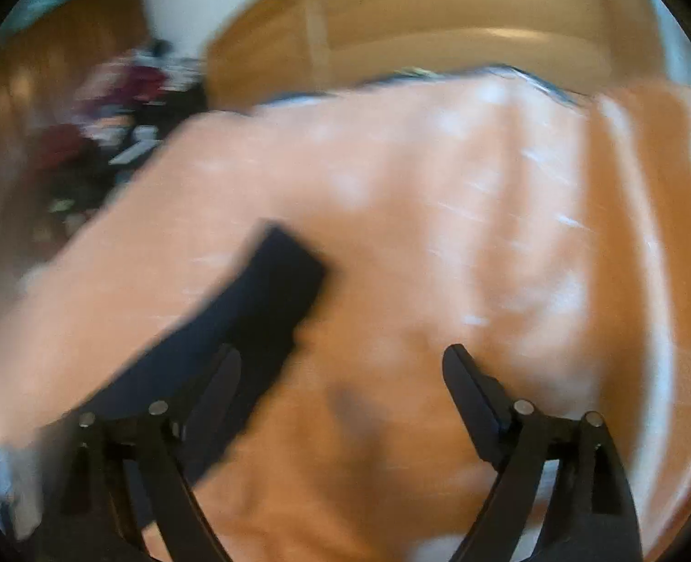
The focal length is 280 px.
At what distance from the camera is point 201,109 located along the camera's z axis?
3.389ft

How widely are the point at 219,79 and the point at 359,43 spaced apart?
2.639 ft

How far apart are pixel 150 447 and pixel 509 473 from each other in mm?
89

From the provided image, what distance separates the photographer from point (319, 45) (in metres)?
0.58

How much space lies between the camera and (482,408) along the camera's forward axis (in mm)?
74

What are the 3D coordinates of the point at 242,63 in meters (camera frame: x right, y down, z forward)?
(-0.396, -0.844, 0.805)

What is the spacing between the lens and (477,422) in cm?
7.5

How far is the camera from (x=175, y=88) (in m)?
0.98

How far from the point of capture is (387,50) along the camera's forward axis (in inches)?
19.34

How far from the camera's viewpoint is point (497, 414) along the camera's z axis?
0.07 meters

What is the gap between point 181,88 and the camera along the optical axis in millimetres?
985

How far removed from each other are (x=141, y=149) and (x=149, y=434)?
56.51 inches

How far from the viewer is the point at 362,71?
1.855 ft

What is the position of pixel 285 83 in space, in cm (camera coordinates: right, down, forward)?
(-19.0, -63.6, 74.0)

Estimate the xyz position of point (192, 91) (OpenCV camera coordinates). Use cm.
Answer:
(-73.4, -91.5, 99.3)
